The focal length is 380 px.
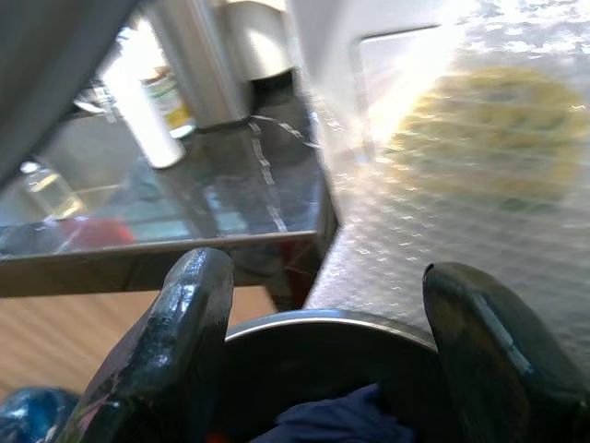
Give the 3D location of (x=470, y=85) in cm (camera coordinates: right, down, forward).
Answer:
(6.0, -4.8, 13.2)

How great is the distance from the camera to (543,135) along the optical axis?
0.14 metres

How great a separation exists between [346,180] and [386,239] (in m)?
0.04

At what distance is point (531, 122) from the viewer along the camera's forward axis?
0.13 m

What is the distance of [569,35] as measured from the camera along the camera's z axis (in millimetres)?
115

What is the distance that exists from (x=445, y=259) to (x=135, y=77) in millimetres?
525

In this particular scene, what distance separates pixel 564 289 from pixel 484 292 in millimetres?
137

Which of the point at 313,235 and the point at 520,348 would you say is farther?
the point at 313,235

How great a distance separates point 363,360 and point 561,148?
17.6 centimetres

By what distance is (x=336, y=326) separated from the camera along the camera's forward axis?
237mm

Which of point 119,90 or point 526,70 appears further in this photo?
point 119,90

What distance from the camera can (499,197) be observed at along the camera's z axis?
15.5cm

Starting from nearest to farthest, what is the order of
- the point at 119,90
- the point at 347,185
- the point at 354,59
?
the point at 354,59
the point at 347,185
the point at 119,90

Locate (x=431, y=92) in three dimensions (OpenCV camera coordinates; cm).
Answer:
(4.9, -4.7, 13.9)

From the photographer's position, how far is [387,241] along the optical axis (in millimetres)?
191

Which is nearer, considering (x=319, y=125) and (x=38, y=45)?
(x=38, y=45)

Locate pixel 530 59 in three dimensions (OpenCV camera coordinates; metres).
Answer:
(0.076, -0.053, 0.122)

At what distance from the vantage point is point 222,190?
530 mm

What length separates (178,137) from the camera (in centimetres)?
65.9

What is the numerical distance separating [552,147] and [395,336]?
0.436 ft

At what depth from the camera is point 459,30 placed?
0.12 m

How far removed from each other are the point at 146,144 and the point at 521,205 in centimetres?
56.9

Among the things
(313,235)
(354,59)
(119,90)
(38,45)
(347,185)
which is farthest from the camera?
(119,90)
